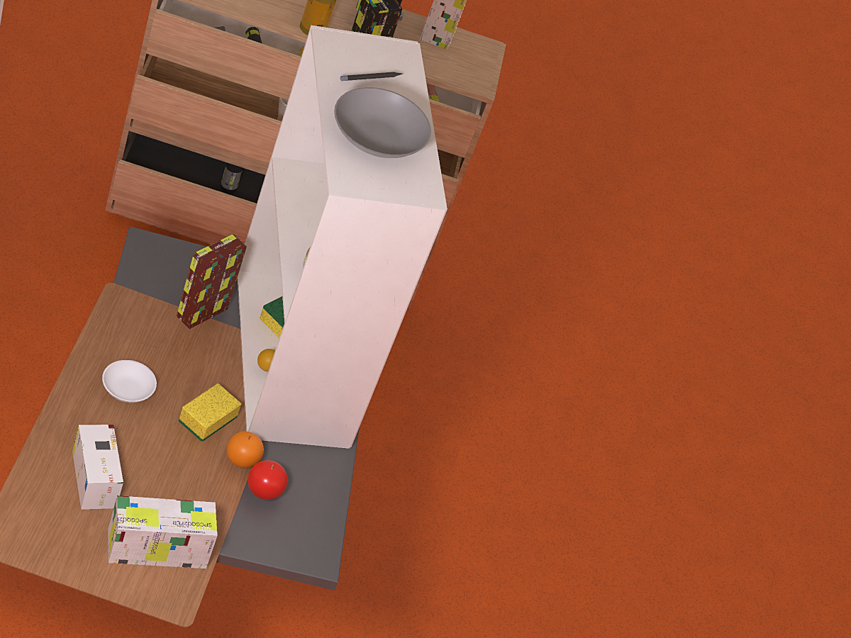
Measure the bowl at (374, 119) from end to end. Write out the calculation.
Real size: about 16.0 cm
Edge pixels: (335, 107), (429, 138)
Size in the image = sqrt((429 - 335)^2 + (138 - 107)^2) = 99 px
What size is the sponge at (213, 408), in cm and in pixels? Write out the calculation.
Real size: about 10.1 cm
Edge pixels: (186, 428), (232, 396)
Size in the image = sqrt((232 - 186)^2 + (428 - 396)^2) = 56 px
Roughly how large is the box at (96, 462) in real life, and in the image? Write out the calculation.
Real size: about 14.3 cm
Edge pixels: (91, 425), (104, 508)
Size in the image = sqrt((104 - 91)^2 + (508 - 425)^2) = 84 px
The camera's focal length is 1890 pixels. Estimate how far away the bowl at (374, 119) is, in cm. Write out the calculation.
Distance = focal length * real size / size in the image = 1890 * 16.0 / 99 = 305.5 cm
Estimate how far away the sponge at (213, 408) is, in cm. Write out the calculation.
Distance = focal length * real size / size in the image = 1890 * 10.1 / 56 = 340.9 cm
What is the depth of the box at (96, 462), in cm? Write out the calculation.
Distance = focal length * real size / size in the image = 1890 * 14.3 / 84 = 321.8 cm
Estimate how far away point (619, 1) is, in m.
6.08
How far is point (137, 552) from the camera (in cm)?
309.6
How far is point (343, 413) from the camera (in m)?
3.34
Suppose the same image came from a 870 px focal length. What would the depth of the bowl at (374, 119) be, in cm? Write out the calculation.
Distance = focal length * real size / size in the image = 870 * 16.0 / 99 = 140.6 cm
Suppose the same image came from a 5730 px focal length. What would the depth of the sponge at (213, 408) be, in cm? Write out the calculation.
Distance = focal length * real size / size in the image = 5730 * 10.1 / 56 = 1033.4 cm
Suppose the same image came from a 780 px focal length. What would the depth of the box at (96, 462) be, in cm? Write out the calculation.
Distance = focal length * real size / size in the image = 780 * 14.3 / 84 = 132.8 cm
